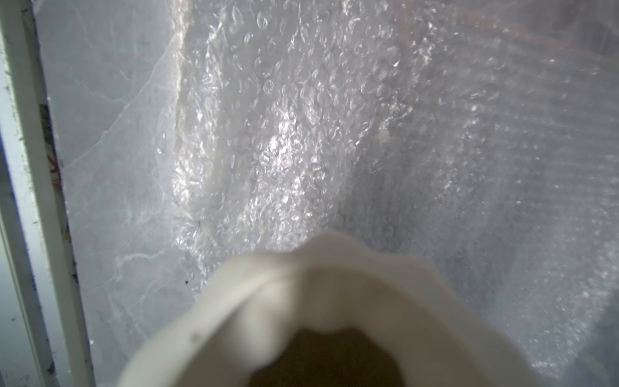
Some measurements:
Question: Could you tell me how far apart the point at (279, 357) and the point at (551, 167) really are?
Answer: Looks like 25.6 cm.

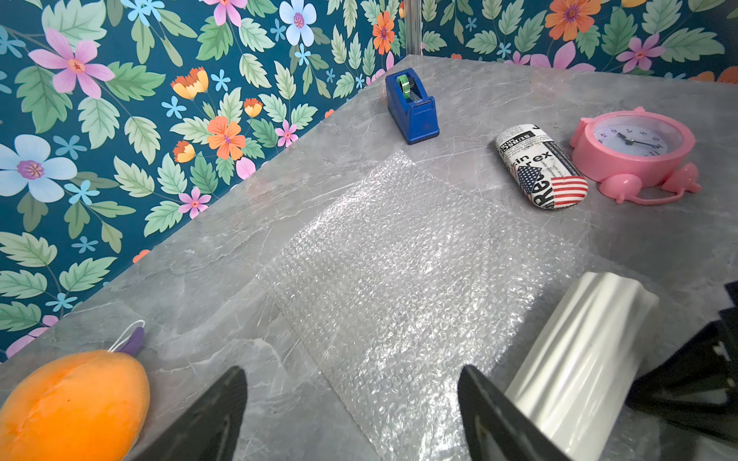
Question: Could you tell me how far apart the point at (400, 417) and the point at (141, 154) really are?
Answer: Looks like 53.8 cm.

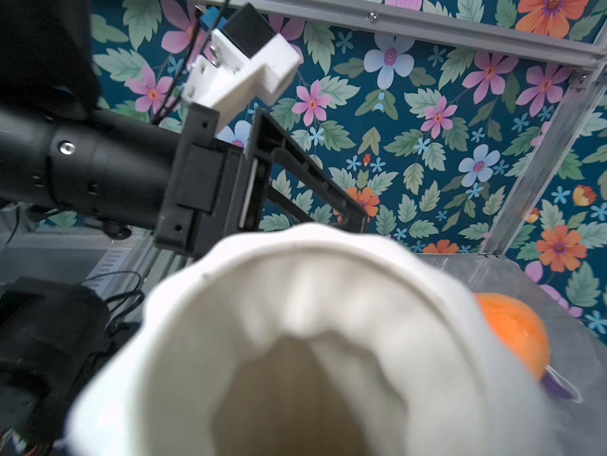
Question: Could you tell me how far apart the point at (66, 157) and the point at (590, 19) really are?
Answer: Looks like 70.2 cm.

